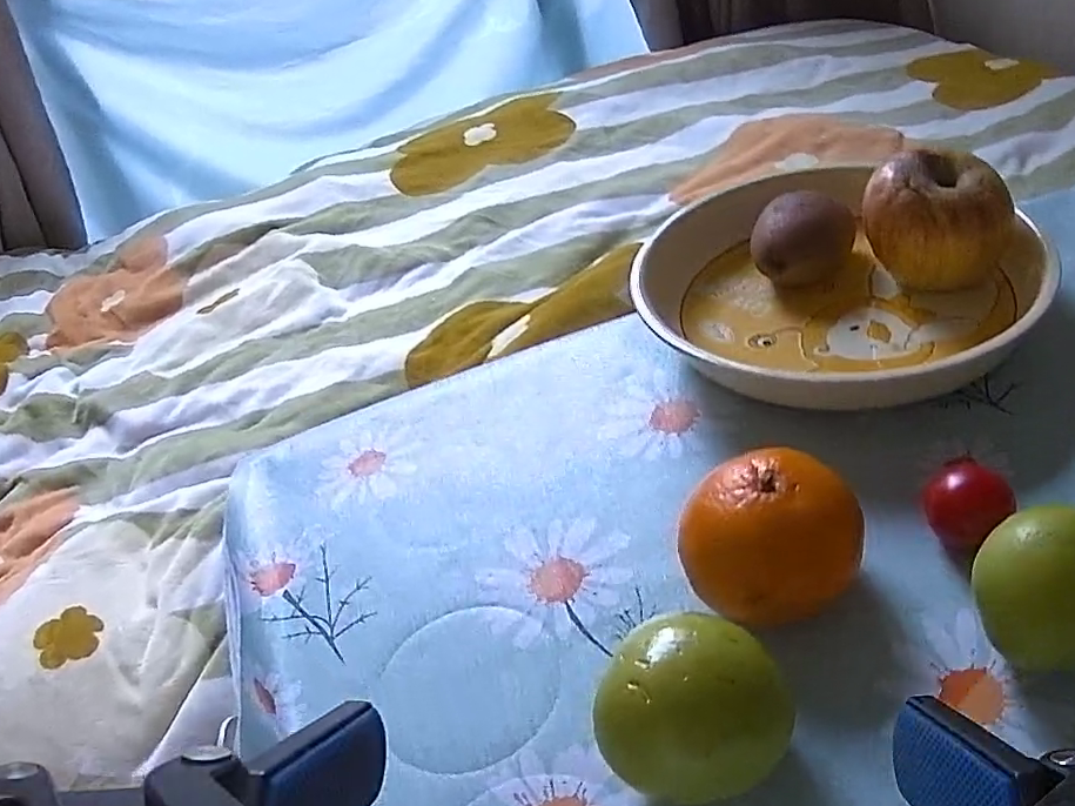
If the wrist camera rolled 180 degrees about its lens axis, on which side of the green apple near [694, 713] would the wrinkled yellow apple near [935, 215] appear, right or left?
Left.
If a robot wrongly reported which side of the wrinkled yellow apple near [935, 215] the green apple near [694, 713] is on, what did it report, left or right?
Right.
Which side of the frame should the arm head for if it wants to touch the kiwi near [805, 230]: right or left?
Right.
